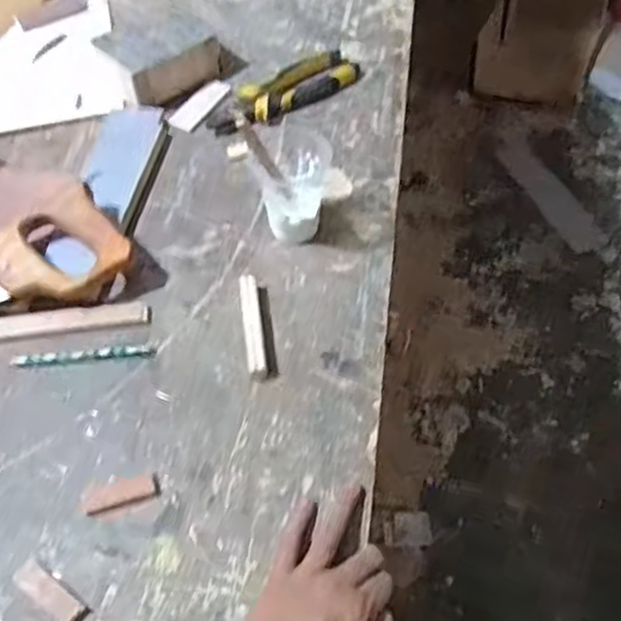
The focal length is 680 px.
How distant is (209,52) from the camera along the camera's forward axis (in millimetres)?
779

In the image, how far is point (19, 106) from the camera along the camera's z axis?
760mm

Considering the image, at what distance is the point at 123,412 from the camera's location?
56.1 cm

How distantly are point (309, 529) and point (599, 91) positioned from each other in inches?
73.31

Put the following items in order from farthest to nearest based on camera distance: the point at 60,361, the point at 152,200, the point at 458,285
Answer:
the point at 458,285, the point at 152,200, the point at 60,361

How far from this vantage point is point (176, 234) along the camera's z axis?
667 millimetres

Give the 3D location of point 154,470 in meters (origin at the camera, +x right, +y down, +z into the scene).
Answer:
(-0.123, 0.126, 0.532)

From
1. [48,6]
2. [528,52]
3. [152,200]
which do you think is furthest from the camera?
[528,52]

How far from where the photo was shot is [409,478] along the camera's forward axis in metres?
1.348

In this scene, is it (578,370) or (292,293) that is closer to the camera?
(292,293)

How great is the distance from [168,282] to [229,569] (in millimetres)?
271

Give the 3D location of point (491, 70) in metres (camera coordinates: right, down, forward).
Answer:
(0.510, -0.677, 1.976)

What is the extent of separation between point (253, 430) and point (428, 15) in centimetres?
186.5

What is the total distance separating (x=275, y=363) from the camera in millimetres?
580

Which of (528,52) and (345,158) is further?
(528,52)

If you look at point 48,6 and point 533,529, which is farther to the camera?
point 533,529

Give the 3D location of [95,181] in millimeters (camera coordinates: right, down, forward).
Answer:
(-213, -128, 677)

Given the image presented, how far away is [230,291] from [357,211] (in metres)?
0.150

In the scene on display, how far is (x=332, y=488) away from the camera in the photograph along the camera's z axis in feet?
1.695

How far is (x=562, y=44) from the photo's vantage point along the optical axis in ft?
6.581

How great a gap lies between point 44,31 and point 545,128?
57.41 inches

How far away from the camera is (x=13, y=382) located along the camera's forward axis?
576mm

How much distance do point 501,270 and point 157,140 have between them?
1102 mm
